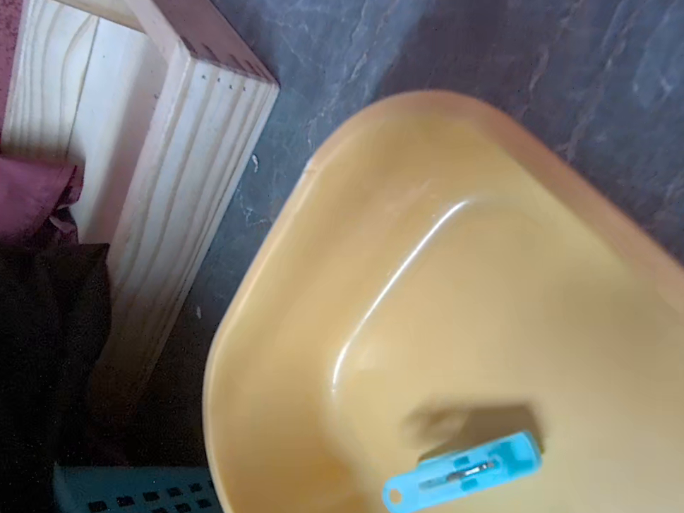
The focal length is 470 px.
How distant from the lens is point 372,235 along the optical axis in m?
0.18

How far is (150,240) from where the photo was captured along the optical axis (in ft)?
0.91

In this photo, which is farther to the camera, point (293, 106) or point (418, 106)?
point (293, 106)

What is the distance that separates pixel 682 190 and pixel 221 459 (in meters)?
0.18

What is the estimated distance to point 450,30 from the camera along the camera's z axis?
0.636ft

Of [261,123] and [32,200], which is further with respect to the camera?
[32,200]

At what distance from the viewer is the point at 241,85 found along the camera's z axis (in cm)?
24.7

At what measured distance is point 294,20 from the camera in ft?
0.84

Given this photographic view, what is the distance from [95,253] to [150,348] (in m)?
0.09

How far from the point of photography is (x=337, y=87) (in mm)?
235

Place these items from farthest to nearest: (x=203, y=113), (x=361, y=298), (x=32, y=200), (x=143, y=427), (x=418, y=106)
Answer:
1. (x=32, y=200)
2. (x=143, y=427)
3. (x=203, y=113)
4. (x=361, y=298)
5. (x=418, y=106)

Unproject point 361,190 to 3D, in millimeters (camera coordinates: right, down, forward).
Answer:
(7, -19, 158)

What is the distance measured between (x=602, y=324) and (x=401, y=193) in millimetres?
76

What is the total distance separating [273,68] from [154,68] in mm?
126

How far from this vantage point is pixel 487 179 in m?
0.17

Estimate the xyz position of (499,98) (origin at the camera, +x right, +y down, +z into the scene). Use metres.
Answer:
(0.058, -0.053, 0.179)

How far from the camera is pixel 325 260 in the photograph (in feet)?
0.58
